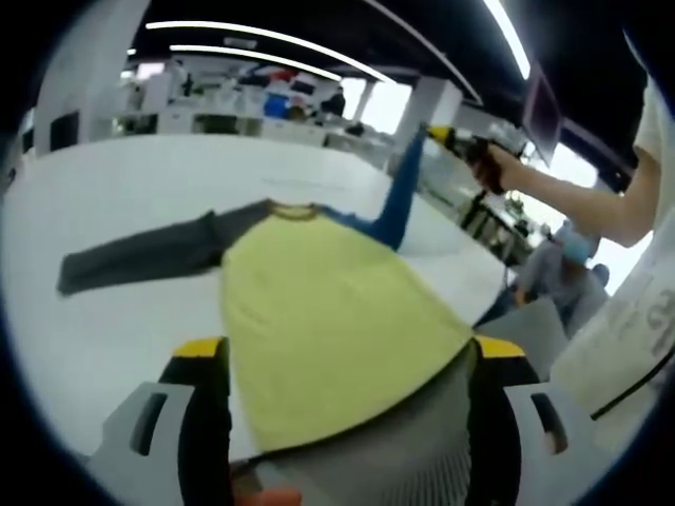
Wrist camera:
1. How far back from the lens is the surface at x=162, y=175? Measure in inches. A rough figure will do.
Depth: 17 inches.
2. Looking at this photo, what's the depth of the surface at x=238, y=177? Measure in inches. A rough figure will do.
Around 22 inches.
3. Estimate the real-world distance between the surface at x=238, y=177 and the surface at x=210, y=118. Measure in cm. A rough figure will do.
The distance is about 285 centimetres.
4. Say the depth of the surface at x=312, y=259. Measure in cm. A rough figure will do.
37 centimetres or so.
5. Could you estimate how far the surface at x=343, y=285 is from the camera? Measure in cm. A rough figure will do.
Approximately 35 centimetres.
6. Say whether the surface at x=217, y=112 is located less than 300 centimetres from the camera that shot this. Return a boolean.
True
